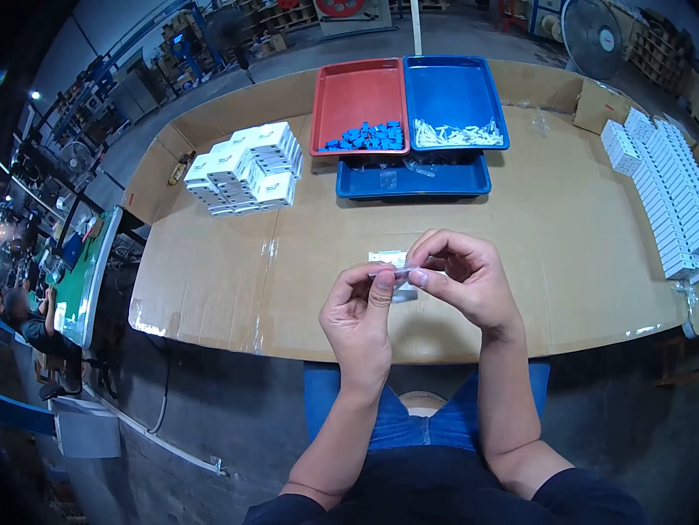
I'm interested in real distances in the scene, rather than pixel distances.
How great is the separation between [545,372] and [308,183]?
74.0cm

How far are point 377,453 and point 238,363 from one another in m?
1.09

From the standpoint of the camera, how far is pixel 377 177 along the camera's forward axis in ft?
2.09

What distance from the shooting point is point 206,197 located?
647 mm

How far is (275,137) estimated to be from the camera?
58.5 centimetres

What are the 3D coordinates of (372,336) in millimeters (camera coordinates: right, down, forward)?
(21, 69, 247)

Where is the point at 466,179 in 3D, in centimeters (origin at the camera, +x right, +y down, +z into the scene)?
(27.8, -20.3, 58.1)

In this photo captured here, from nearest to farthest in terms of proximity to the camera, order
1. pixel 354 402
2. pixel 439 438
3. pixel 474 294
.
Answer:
1. pixel 474 294
2. pixel 354 402
3. pixel 439 438

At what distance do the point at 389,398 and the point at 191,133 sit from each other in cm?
115.0

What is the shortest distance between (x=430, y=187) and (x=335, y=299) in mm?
438

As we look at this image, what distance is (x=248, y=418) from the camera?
1.16 metres

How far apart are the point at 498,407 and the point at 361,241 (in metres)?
0.42

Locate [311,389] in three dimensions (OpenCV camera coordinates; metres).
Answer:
(-0.096, 0.301, 0.593)

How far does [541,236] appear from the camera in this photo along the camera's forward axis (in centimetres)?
48.3

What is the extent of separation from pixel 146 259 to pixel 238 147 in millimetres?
525

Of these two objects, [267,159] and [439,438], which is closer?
[439,438]

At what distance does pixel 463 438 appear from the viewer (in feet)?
1.24

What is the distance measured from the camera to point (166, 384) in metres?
1.32

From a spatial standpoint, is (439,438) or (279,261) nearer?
(439,438)

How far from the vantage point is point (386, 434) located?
421 millimetres

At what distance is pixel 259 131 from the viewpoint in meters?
0.61

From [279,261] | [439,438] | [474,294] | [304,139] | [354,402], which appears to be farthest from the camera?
[304,139]
